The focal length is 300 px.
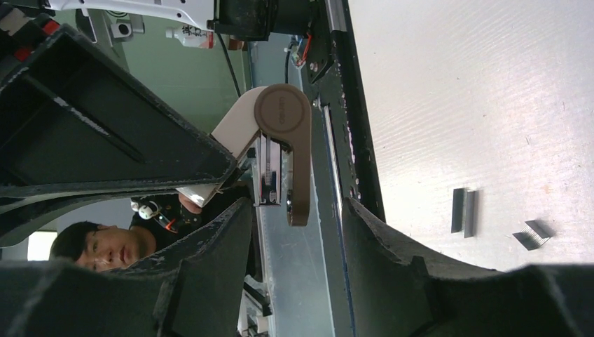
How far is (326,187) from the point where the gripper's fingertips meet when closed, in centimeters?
29.6

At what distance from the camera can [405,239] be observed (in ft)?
0.307

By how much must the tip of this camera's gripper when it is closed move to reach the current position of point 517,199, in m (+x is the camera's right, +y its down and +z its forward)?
(0.142, 0.002, 0.043)

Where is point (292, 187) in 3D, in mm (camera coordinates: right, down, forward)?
(-3, 8, 134)

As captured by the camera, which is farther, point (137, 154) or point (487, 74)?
point (487, 74)

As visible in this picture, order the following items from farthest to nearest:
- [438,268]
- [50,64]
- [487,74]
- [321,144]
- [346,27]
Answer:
[321,144] → [346,27] → [487,74] → [50,64] → [438,268]

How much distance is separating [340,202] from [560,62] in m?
0.280

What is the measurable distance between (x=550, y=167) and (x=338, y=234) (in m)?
0.272

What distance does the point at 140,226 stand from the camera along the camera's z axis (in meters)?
1.057

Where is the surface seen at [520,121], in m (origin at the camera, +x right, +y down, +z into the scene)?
(0.140, -0.030, 0.188)

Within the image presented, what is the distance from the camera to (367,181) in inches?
14.23

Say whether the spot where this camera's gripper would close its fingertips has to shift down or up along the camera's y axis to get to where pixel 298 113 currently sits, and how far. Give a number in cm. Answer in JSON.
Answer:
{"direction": "up", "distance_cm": 4.2}

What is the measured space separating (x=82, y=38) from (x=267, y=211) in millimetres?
667

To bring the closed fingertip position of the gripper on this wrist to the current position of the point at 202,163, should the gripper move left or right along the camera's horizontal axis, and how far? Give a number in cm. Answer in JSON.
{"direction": "left", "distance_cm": 3.8}

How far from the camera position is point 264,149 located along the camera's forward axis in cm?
13.7

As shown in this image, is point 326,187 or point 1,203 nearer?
point 1,203

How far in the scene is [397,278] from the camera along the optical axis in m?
0.068

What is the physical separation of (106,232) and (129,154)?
1.088 meters

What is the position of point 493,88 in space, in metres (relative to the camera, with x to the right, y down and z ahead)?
(0.132, -0.055, 0.203)

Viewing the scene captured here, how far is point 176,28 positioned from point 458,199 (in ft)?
3.022

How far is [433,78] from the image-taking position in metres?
0.252

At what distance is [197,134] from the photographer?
0.410ft

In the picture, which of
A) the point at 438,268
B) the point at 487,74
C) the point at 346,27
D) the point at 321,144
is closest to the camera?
the point at 438,268

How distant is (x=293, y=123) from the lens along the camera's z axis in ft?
0.438

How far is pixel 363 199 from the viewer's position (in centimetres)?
36.3

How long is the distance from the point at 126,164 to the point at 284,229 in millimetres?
541
